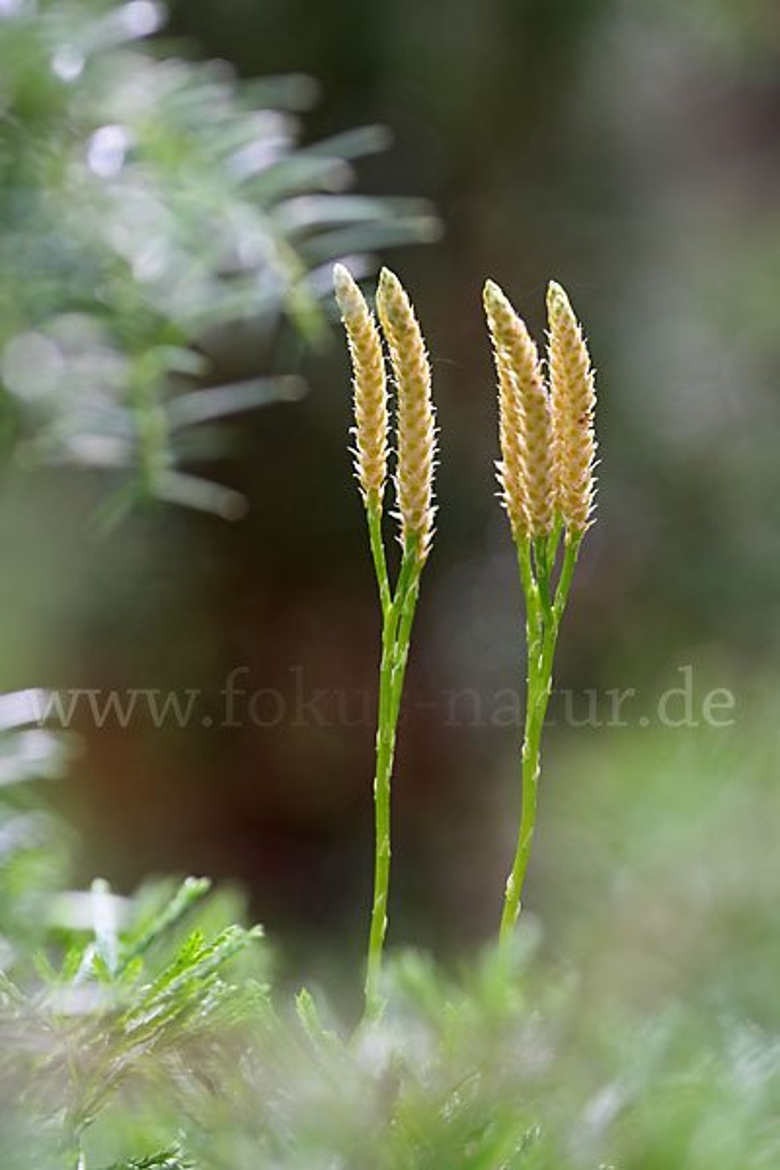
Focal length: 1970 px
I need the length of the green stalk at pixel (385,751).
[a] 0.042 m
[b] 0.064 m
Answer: [a]
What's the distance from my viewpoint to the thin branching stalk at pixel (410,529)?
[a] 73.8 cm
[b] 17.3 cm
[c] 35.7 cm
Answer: [b]
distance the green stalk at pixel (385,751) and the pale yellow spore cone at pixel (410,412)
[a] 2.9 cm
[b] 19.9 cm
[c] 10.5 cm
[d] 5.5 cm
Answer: [a]
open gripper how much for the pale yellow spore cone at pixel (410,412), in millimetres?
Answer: 3 mm
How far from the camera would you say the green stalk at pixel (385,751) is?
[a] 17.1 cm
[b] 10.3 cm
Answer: [a]
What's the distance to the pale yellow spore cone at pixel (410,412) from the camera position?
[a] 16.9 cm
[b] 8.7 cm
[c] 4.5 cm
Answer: [a]
